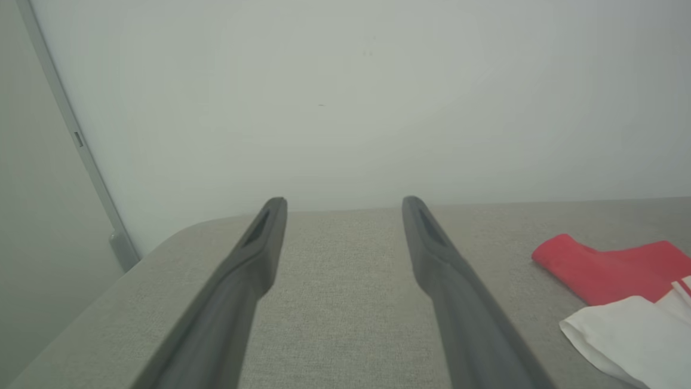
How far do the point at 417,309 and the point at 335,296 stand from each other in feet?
0.292

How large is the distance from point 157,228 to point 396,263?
0.757 meters

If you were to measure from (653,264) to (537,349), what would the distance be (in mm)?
173

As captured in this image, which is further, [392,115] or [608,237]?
[392,115]

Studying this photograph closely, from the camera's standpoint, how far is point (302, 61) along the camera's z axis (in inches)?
23.28

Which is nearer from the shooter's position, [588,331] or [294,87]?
[588,331]

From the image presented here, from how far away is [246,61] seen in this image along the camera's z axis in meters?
0.603

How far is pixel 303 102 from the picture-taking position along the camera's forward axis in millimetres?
628

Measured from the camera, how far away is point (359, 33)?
55.7 centimetres

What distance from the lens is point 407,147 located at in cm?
64.4

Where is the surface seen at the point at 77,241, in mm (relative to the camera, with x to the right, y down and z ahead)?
(-653, 114, 706)

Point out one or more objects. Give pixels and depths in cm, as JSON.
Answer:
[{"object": "grey metal bar", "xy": [76, 140], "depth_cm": 69.6}]

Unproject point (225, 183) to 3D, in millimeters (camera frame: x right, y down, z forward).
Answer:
(-302, -28, 739)

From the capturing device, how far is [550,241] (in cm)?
30.3

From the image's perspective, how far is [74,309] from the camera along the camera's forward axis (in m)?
0.688

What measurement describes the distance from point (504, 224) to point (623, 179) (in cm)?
46.2

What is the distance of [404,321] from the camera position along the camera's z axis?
0.283m

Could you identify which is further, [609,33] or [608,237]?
[609,33]
